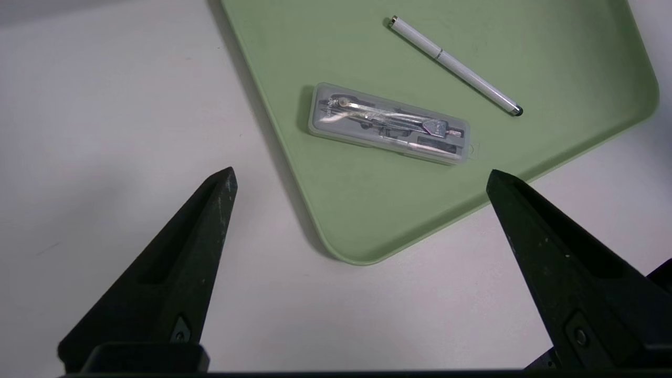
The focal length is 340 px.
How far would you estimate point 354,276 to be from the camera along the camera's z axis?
0.798 ft

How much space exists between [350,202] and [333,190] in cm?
1.5

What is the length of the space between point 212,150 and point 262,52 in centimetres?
7.8

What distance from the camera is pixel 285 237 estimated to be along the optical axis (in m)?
0.232

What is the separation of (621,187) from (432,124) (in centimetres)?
22.6

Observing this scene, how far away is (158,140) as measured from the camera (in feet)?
0.701

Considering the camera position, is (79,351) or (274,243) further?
(274,243)

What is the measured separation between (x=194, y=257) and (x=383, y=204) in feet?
0.597

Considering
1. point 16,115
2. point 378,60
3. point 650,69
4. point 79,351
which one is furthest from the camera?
point 650,69

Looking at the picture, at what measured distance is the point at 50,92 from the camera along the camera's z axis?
199mm

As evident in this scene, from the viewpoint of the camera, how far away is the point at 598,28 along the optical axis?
0.336 meters

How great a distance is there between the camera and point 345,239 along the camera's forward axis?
0.792 ft

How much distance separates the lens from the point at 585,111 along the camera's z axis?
1.053 feet

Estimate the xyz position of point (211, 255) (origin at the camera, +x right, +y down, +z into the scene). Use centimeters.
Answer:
(-3.6, 1.9, 9.8)

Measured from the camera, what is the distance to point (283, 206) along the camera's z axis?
23.3cm

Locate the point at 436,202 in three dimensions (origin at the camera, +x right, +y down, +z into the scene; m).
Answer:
(0.079, 0.009, 0.265)

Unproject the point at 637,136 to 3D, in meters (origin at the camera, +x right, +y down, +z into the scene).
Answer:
(0.308, -0.055, 0.341)

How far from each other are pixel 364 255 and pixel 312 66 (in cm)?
14.2

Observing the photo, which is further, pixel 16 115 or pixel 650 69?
pixel 650 69

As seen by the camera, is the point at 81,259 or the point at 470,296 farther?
the point at 470,296

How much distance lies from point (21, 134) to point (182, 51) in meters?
0.104

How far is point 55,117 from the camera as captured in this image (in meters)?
0.199

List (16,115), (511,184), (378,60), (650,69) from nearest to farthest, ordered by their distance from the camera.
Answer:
1. (511,184)
2. (16,115)
3. (378,60)
4. (650,69)
